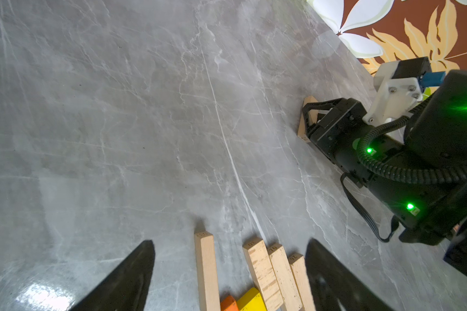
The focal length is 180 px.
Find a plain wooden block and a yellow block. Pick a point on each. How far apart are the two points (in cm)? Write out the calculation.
Plain wooden block: pixel (254, 248), depth ≈ 22.2 cm
Yellow block: pixel (249, 298), depth ≈ 21.2 cm
Difference across the image ≈ 4.9 cm
Depth difference = 22.2 − 21.2 = 1.0 cm
Distance = √(difference across the image² + depth difference²) = √(4.9² + 1.0²) = 5.0 cm
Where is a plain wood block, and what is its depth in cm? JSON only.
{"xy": [287, 277], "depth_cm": 23.4}
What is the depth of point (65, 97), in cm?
18.1
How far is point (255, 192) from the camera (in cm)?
25.2
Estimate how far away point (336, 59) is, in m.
0.412
